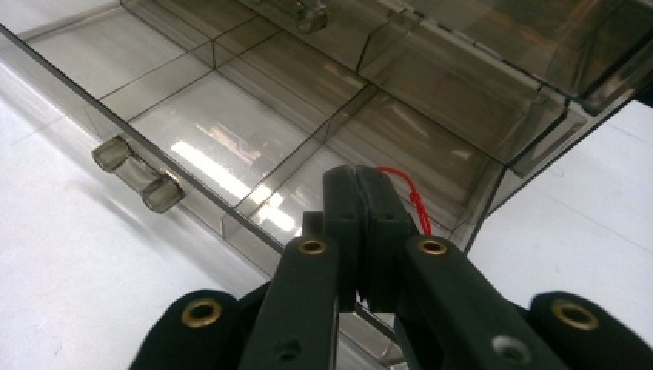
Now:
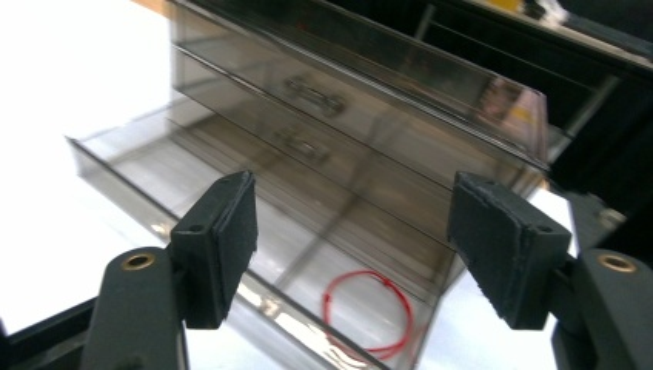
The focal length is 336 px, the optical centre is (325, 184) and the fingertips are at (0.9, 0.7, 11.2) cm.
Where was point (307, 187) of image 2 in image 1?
[306, 77]
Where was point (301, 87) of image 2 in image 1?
out of view
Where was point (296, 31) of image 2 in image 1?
out of view
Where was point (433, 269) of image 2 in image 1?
[466, 190]
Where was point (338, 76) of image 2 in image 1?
out of view
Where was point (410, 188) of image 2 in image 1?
[452, 79]
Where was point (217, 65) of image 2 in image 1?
out of view
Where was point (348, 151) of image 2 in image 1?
[355, 11]
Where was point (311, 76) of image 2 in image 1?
out of view
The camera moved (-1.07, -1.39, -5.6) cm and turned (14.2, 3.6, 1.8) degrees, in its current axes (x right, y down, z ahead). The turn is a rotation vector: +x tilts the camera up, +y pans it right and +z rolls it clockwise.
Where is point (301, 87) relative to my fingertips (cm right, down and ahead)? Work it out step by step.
Match in image 1: out of view, so can't triangulate
Depth ≈ 18.9 cm
Right of the camera = (x - centre x) × depth / focal length = (301 - 325) × 18.9 / 336 = -1.3 cm
Down from the camera = (y - centre y) × depth / focal length = (87 - 184) × 18.9 / 336 = -5.5 cm
Offset = (right, down, depth) - fingertips = (-1.3, -5.5, 18.9) - (0.9, 0.7, 11.2) = (-2.2, -6.2, 7.7) cm
Between the fingers? no
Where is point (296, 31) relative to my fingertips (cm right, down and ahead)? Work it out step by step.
Match in image 1: out of view, so can't triangulate
Depth ≈ 28.4 cm
Right of the camera = (x - centre x) × depth / focal length = (296 - 325) × 28.4 / 336 = -2.5 cm
Down from the camera = (y - centre y) × depth / focal length = (31 - 184) × 28.4 / 336 = -12.9 cm
Offset = (right, down, depth) - fingertips = (-2.5, -12.9, 28.4) - (0.9, 0.7, 11.2) = (-3.4, -13.6, 17.2) cm
Between the fingers? no
